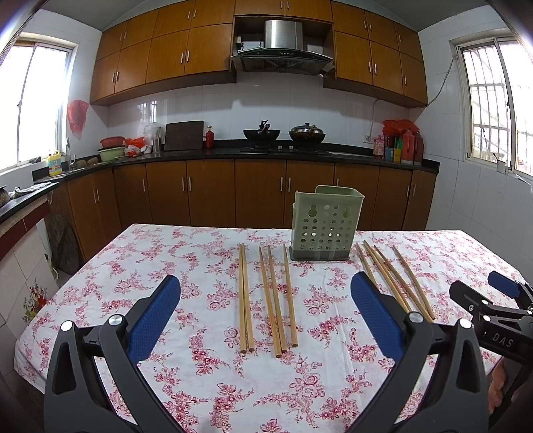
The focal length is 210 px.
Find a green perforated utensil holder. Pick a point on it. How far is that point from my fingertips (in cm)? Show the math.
Where the fingertips would meet: pixel (265, 270), depth ≈ 13.1 cm
Green perforated utensil holder: pixel (325, 223), depth ≈ 37.4 cm
Forward = object depth - fingertip depth = 37.4 - 13.1 = 24.3 cm
Right of the fingertips ≈ 11.1 cm
Down from the fingertips ≈ -2.2 cm
Distance = √(forward² + right² + down²) = √(24.3² + 11.1² + (-2.2)²) = 26.8 cm
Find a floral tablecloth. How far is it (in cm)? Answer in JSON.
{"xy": [200, 366], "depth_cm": 17.8}
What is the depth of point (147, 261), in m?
0.364
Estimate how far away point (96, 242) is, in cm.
121.9
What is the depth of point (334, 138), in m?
1.905
